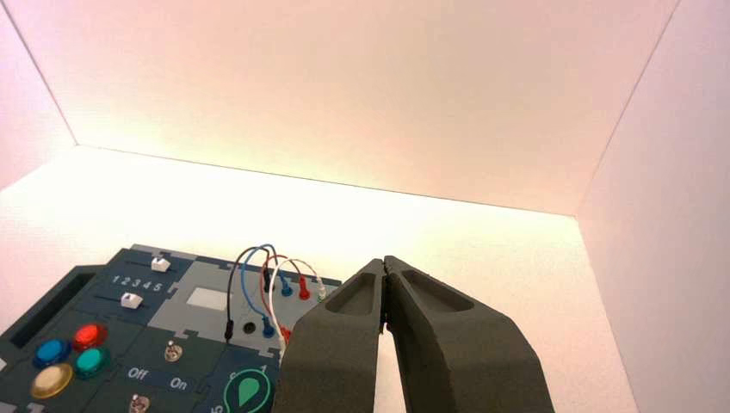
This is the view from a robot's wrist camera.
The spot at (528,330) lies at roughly 0.484 meters from the camera.
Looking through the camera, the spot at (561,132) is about 0.587 meters away.
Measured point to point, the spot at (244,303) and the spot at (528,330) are 0.367 meters apart.
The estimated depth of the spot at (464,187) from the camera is 0.686 meters.
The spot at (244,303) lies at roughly 0.432 meters from the camera.
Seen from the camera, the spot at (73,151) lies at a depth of 0.829 meters.
